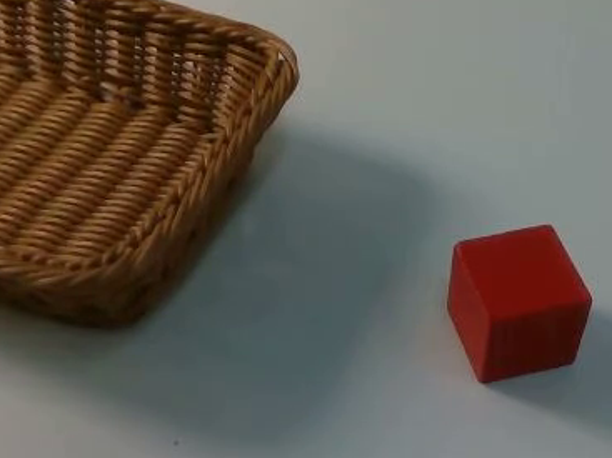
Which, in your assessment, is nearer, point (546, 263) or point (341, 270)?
point (546, 263)

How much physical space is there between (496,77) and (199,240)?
22.7 cm

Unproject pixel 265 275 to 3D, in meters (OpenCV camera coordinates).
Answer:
(-0.021, 0.024, 0.529)

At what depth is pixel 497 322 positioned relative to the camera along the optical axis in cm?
44.0

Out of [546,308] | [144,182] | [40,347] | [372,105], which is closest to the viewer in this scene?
[546,308]

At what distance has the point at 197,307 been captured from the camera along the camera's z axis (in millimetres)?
515

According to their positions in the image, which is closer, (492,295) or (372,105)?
(492,295)

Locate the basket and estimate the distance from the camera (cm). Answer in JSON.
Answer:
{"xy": [102, 265], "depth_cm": 45.7}

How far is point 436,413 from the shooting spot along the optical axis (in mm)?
463

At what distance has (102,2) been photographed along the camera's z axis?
0.586 m

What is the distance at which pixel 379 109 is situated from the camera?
2.043 feet

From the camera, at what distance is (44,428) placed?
467mm

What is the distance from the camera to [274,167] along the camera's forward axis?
23.13 inches

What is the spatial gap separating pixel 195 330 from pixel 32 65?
221mm

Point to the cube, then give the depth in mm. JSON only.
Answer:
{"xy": [521, 300], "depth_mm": 444}

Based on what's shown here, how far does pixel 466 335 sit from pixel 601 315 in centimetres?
7.5

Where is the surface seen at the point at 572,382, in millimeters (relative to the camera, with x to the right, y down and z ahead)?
(127, 73, 473)

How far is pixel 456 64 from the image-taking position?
0.653 metres

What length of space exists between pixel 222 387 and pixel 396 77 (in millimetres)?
256
